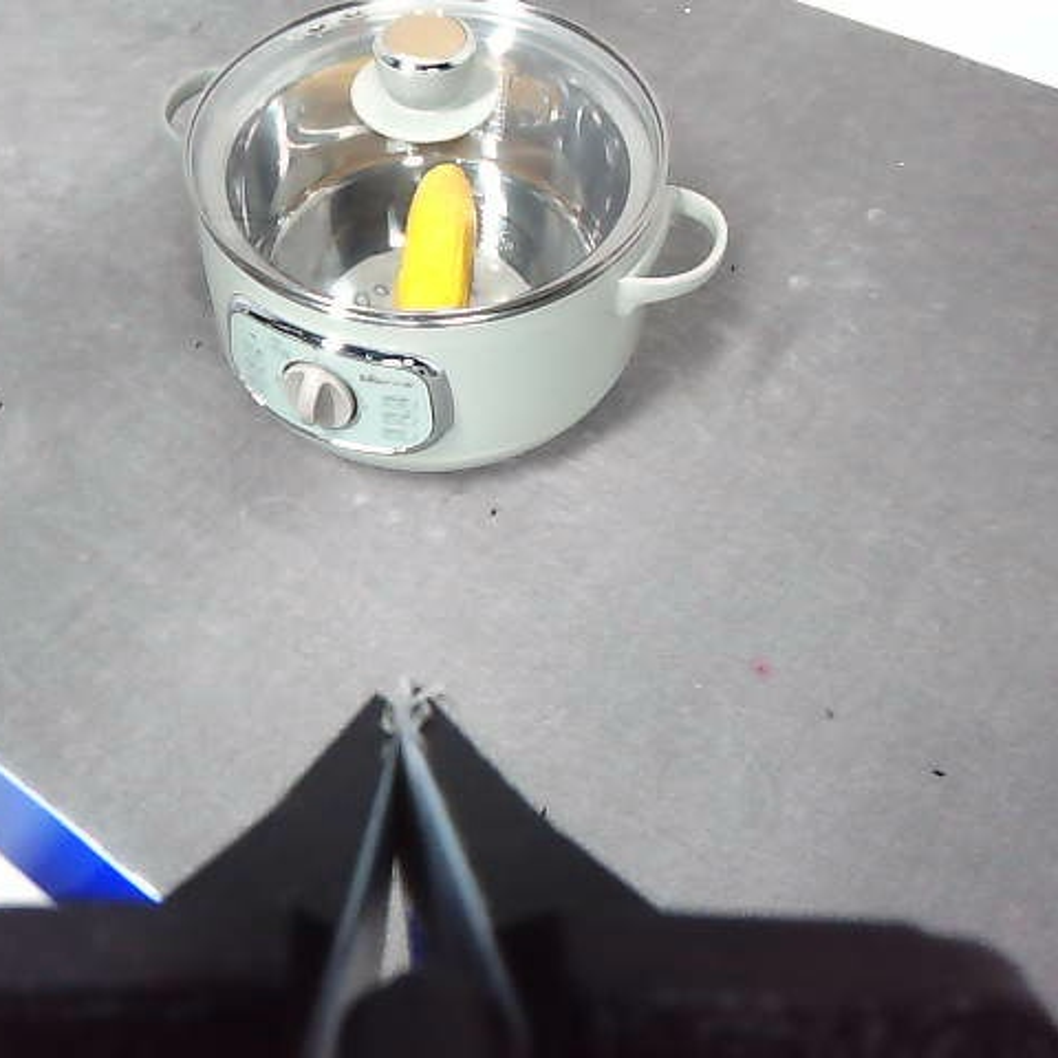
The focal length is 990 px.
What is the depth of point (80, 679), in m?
0.499
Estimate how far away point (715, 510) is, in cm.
54.1
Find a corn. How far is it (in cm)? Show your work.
Location: (441, 236)
Opposite edges: (403, 235), (474, 239)
Size in the image = sqrt((474 - 403)**2 + (239 - 235)**2) = 71 px
Physical size ~ 4.0 cm
Depth = focal length * physical size / size in the image = 990 * 4.0 / 71 = 55.8 cm
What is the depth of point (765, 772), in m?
0.468
